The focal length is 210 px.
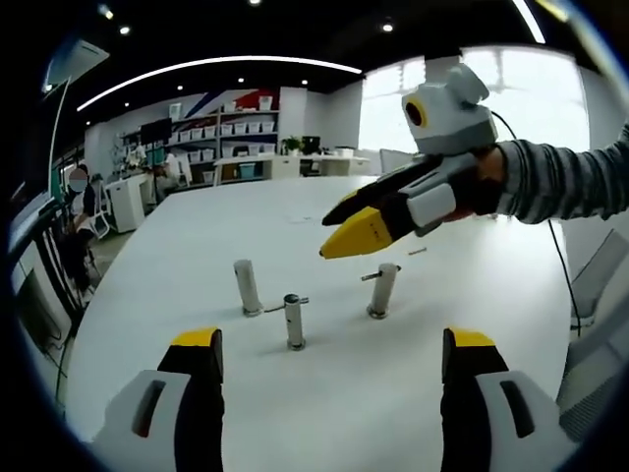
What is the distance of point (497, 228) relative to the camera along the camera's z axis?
1.818 feet

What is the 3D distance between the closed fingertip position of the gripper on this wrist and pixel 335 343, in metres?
0.088

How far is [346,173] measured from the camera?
3.214 m

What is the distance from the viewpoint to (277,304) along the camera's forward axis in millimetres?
238

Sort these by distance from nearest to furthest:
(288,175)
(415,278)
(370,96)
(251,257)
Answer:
(415,278) < (251,257) < (288,175) < (370,96)

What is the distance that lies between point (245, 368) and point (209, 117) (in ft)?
18.289

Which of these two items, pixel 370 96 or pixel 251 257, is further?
pixel 370 96

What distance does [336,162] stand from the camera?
345.1 centimetres

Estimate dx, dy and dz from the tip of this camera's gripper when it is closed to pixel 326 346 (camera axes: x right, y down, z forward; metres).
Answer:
(-0.004, 0.046, 0.072)

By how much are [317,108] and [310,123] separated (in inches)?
20.68

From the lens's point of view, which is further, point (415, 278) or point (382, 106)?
point (382, 106)

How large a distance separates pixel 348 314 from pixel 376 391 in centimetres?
10.1

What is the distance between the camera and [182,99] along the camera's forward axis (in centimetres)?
340.2

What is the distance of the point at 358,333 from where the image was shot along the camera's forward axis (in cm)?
20.3

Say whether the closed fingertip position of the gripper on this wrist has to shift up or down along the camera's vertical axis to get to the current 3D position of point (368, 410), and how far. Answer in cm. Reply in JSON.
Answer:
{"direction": "down", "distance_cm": 7.8}

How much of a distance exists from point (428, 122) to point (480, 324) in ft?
0.798

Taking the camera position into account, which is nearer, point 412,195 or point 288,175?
point 412,195

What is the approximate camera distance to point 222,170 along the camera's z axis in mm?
4179

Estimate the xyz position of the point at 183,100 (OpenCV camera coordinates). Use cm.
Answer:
(-366.9, -356.6, 343.2)

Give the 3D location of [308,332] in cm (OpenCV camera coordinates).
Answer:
(-2.0, 9.6, 20.3)

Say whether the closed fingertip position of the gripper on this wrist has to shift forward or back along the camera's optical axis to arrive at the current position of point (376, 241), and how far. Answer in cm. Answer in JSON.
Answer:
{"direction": "forward", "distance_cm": 3.1}

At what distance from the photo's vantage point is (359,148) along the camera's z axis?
419.4 centimetres

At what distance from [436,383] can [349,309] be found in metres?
0.134

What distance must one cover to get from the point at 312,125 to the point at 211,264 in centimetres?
557.3

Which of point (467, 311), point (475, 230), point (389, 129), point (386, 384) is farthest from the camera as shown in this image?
point (389, 129)

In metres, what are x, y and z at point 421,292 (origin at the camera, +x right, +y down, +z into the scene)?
(0.132, 0.072, 0.267)

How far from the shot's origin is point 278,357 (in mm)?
172
